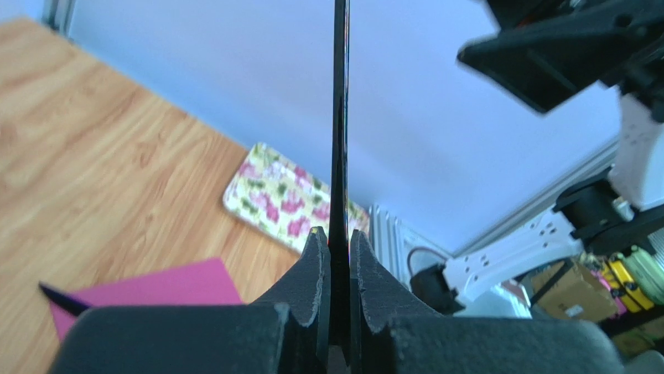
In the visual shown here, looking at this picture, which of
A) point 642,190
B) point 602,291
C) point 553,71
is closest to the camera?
point 553,71

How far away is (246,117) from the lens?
0.762m

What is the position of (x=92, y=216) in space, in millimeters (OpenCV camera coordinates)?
(-299, 37, 455)

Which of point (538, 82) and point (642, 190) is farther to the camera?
point (642, 190)

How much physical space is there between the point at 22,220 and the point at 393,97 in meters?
0.599

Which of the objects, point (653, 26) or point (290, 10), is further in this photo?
point (290, 10)

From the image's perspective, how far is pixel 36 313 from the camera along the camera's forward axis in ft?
1.174

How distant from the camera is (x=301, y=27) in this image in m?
0.649

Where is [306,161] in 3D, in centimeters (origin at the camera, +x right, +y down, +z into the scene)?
(-5.7, -5.7, 81.8)

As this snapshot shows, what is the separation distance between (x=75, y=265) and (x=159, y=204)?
139 mm

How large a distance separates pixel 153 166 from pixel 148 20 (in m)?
0.291

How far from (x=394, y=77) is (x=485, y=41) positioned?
511mm

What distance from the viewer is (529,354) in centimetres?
3.0

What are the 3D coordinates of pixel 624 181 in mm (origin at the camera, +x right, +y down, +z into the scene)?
(364, -7, 430)

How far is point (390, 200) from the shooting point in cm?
87.6

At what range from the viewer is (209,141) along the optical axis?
682mm

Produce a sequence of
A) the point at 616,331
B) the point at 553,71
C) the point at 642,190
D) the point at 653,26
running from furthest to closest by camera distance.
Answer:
1. the point at 616,331
2. the point at 642,190
3. the point at 553,71
4. the point at 653,26

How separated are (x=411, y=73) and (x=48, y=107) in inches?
23.13

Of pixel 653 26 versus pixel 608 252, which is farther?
pixel 608 252

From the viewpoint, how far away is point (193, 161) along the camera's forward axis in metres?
0.621

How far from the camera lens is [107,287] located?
0.411m

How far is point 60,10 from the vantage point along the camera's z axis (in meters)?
0.647

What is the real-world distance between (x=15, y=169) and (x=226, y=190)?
0.265 m
